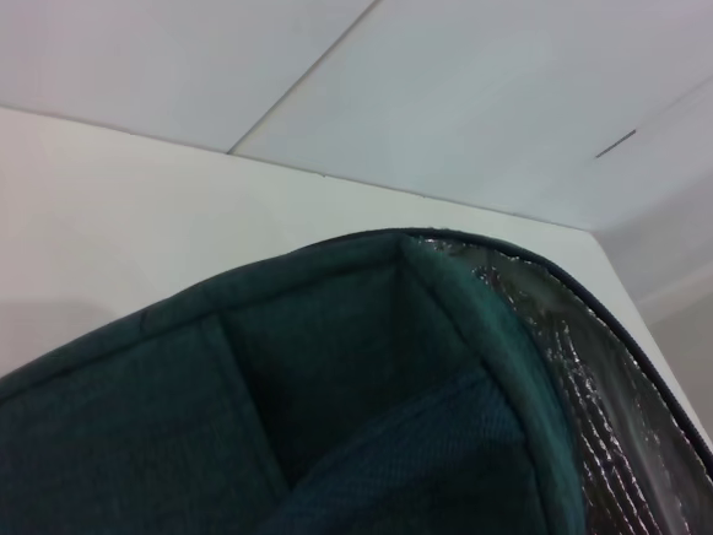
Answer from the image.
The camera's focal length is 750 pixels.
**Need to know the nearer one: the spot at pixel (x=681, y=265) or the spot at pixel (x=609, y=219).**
the spot at pixel (x=609, y=219)

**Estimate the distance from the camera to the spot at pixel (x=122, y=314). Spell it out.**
three hundred fifty-eight millimetres

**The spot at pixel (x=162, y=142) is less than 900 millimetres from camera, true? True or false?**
true

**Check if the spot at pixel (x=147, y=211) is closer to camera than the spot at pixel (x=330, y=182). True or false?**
true

